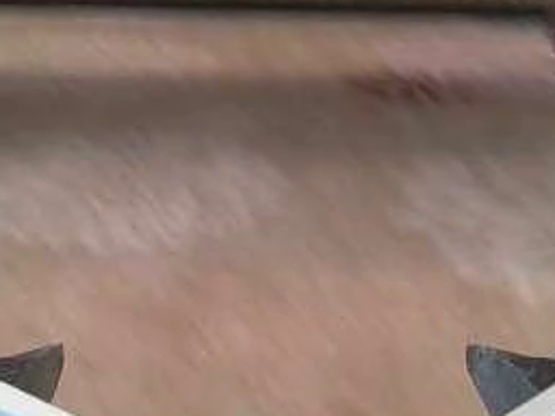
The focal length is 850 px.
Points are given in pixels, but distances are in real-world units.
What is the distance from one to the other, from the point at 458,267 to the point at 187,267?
8.50 inches

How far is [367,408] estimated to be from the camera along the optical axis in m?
0.507

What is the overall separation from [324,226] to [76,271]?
22.4 centimetres

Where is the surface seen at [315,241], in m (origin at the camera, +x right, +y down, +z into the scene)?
(0.031, 0.028, 0.724)

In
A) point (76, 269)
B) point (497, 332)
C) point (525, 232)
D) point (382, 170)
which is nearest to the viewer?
point (497, 332)

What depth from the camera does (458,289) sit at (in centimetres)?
65.4

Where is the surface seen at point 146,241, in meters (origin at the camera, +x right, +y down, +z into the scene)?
(-0.110, 0.028, 0.708)

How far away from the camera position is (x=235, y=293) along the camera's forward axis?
62.8 centimetres

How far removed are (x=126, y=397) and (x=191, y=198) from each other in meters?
0.324

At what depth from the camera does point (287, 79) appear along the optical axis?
1271 millimetres

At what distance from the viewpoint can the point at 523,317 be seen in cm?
61.9

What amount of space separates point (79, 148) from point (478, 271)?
18.31 inches

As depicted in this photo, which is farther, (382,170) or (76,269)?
(382,170)

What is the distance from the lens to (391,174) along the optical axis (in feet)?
2.909

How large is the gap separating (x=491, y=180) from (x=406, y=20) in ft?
3.279

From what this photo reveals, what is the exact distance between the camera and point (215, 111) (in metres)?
1.085

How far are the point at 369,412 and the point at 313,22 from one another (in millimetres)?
1337

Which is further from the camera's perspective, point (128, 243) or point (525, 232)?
point (525, 232)

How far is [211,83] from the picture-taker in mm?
1224

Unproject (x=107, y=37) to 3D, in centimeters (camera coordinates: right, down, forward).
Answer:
(-30.9, -30.9, 151.4)

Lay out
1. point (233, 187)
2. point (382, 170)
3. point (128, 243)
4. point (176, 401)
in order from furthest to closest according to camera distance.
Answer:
point (382, 170), point (233, 187), point (128, 243), point (176, 401)

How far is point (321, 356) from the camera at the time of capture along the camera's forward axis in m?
0.558
